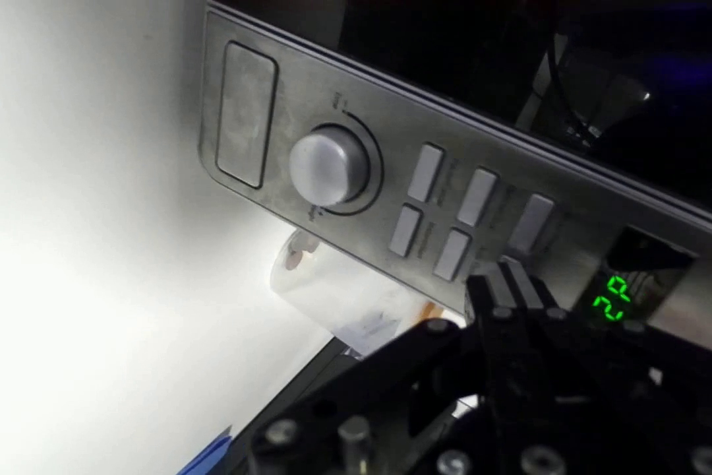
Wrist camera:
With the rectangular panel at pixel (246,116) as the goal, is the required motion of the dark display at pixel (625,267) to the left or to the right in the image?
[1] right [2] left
[2] left
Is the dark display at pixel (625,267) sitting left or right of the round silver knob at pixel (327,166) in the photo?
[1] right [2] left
[1] right
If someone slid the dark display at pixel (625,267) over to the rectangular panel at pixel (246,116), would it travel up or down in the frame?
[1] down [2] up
[2] up
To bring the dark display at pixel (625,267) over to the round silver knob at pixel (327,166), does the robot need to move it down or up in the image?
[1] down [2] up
[2] up
